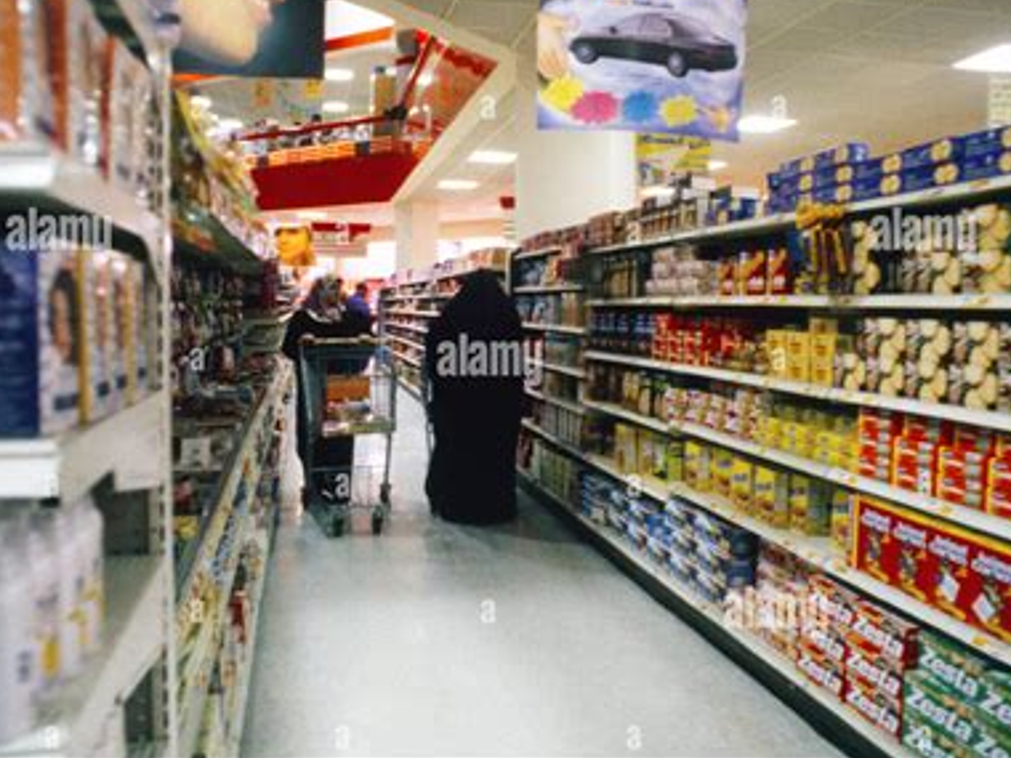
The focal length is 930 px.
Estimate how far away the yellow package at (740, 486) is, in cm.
442.2
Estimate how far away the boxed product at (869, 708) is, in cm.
327.1
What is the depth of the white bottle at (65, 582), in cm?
133.7
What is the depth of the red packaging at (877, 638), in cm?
324.2
